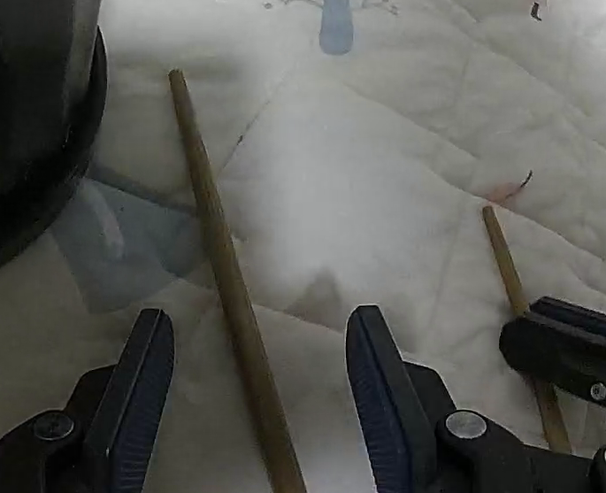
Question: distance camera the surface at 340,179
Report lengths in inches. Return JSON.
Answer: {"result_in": 6.4}

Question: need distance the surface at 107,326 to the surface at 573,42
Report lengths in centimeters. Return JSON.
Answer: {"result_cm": 27.0}

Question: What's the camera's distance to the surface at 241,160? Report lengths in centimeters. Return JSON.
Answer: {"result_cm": 15.2}

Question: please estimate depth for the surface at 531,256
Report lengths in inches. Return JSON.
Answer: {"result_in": 7.3}

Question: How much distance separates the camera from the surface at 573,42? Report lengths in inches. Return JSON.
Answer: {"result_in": 10.2}

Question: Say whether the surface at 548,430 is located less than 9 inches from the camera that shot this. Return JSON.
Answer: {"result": true}

